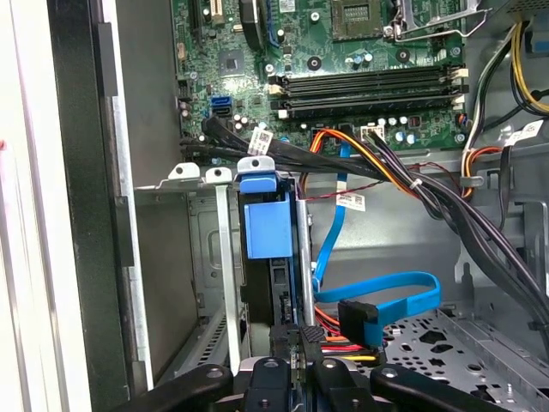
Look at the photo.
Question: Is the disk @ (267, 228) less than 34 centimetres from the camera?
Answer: yes

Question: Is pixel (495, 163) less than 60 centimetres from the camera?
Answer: yes

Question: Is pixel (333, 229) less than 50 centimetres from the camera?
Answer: yes

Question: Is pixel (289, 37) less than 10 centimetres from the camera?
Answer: no

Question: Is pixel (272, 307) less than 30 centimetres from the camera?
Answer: yes

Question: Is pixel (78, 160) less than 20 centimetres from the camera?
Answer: yes

